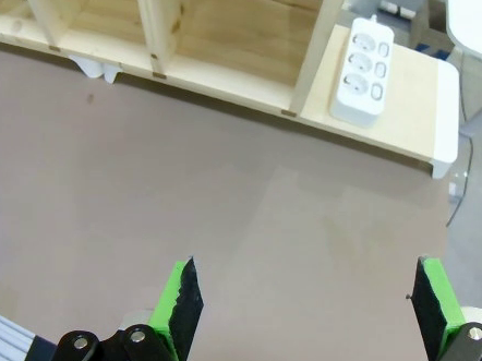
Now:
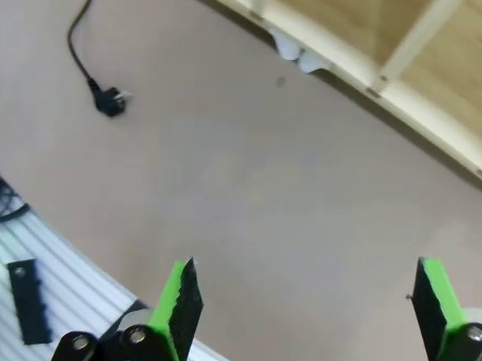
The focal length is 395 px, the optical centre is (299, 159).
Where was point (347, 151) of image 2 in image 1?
[159, 137]
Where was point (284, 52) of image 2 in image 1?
[89, 72]
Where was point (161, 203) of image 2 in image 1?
[13, 230]
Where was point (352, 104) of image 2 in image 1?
[157, 96]
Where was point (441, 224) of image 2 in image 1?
[271, 177]
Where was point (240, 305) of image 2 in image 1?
[95, 305]
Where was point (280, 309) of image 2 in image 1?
[131, 299]
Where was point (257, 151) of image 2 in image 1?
[80, 162]
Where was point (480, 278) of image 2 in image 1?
[335, 219]
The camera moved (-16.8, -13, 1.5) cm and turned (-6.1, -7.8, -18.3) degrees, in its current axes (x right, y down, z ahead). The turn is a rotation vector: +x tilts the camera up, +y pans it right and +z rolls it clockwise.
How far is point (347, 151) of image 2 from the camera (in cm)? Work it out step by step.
In image 1: (159, 137)
Lens distortion: too large to triangulate
Estimated depth ≈ 55.0 cm
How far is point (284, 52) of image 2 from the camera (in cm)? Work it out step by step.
In image 1: (89, 72)
Lens distortion: too large to triangulate
Estimated depth ≈ 56.0 cm
